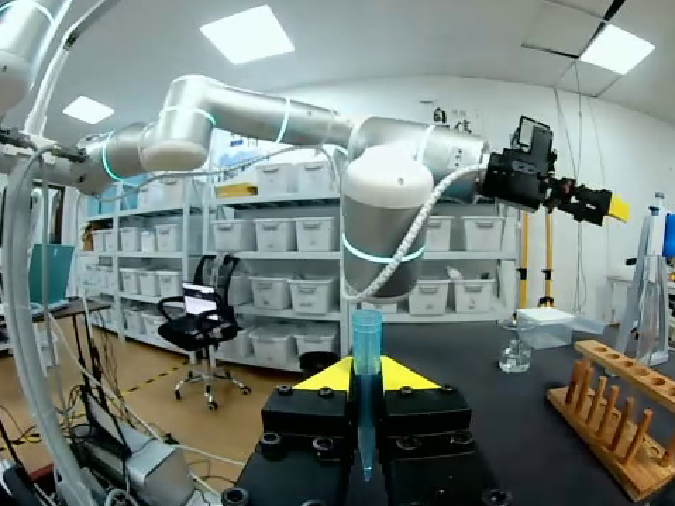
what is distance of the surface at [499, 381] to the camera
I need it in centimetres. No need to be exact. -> About 40 centimetres.
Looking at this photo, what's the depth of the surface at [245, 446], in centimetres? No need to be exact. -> Its depth is about 123 centimetres.
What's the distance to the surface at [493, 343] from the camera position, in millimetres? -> Roughly 589 millimetres.
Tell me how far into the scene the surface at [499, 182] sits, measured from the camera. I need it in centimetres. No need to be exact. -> The camera is 31 centimetres from the surface at [499, 182].
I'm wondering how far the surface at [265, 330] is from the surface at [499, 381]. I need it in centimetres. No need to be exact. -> Just about 207 centimetres.
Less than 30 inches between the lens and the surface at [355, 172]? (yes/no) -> Yes
